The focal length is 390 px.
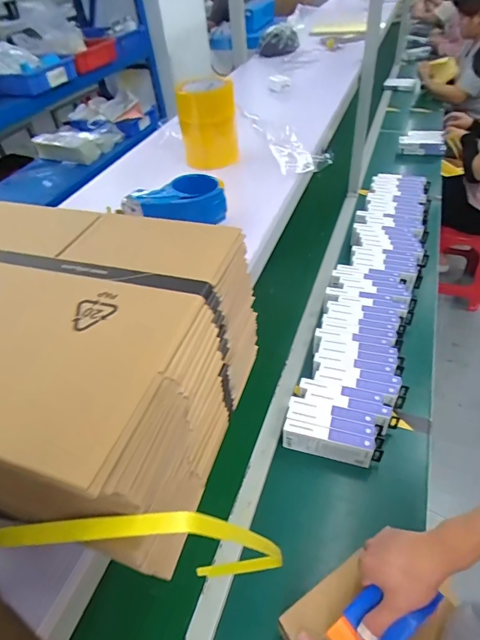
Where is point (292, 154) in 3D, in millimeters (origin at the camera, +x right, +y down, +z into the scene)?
(103, -322, 757)

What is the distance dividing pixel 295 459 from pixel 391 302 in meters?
0.481

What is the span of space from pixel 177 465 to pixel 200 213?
1.417ft

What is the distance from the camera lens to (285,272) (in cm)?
123.3

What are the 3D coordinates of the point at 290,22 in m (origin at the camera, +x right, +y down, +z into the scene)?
(0.187, -1.099, 1.436)

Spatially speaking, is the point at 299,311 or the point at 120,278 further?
the point at 299,311

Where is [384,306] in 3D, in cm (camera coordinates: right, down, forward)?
(37.4, -3.4, 100.5)

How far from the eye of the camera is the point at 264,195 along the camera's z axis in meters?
0.844

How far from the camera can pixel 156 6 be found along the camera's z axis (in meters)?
2.208

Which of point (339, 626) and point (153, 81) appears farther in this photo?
point (153, 81)

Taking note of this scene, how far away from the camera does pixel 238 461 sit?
1152 millimetres

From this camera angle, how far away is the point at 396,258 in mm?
1150

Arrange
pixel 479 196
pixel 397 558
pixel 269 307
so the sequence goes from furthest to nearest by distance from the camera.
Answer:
pixel 479 196, pixel 269 307, pixel 397 558

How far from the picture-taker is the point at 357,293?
1.054m

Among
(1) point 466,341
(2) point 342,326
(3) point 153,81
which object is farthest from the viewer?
(3) point 153,81

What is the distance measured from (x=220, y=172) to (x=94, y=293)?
626 mm

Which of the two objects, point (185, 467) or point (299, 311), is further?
point (299, 311)

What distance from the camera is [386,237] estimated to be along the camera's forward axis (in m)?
1.213

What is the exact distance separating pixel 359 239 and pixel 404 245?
0.444 ft

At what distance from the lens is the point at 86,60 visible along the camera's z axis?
1766 millimetres

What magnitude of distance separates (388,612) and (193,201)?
580 millimetres

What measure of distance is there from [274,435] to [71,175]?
6.010 ft

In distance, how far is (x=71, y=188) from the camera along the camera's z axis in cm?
209.7
